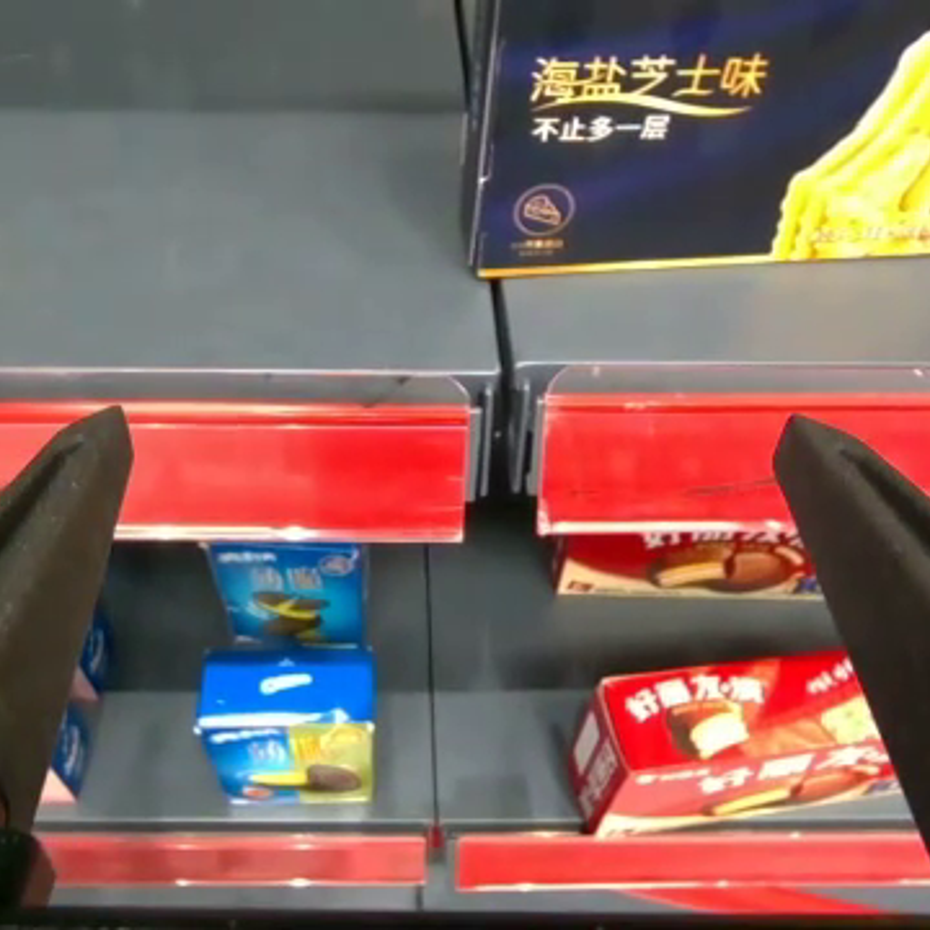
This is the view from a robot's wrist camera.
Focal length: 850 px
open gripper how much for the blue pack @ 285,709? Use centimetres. 9.5
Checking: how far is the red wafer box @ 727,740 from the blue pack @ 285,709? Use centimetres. 24.3
